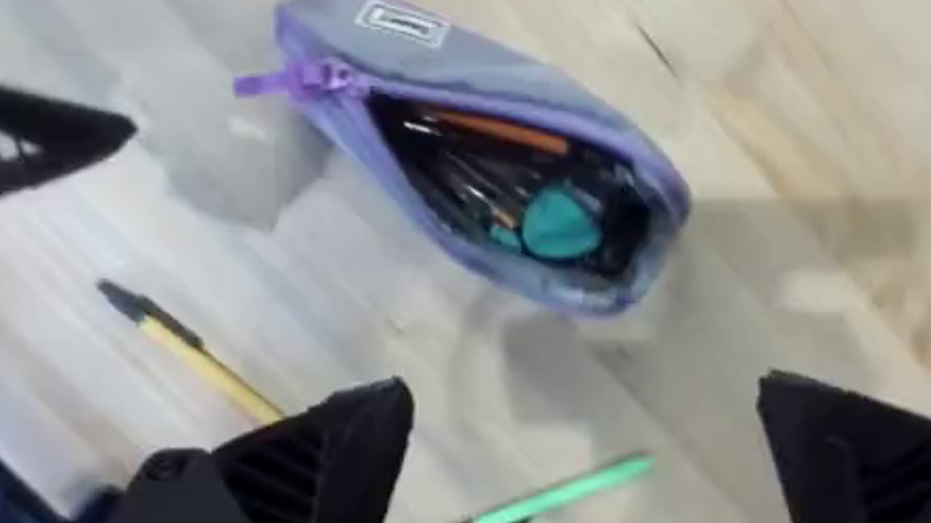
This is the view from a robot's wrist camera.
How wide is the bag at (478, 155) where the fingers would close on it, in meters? 0.093 meters
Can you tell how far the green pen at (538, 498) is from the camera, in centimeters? 45.0 centimeters
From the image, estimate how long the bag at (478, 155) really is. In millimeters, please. 207 millimeters
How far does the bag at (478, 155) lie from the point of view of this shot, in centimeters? 39.1 centimeters
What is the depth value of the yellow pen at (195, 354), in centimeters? 44.0 centimeters
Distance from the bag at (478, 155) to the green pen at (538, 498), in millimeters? 198 millimeters
